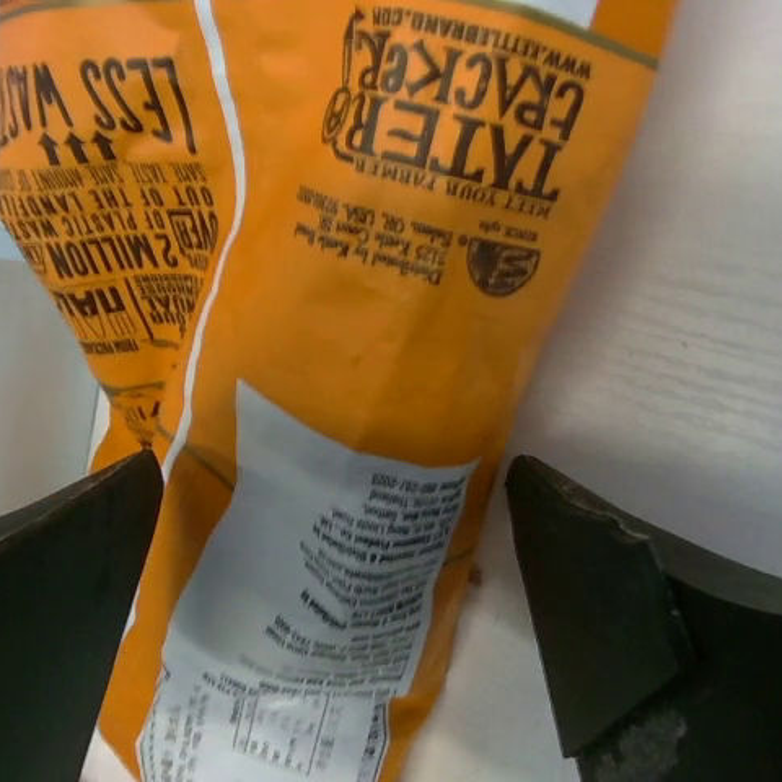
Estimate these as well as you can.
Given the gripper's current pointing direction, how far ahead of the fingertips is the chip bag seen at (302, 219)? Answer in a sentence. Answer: Depth-wise, along the approach, the chip bag seen at (302, 219) lies in front of the fingers by 6 millimeters.
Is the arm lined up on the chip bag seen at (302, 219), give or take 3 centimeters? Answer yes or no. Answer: no
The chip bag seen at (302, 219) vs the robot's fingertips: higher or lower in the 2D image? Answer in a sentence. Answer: The chip bag seen at (302, 219) is higher in the 2D image.
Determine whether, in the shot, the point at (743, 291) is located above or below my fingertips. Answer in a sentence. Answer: In the shot, the point at (743, 291) is above the fingertips.
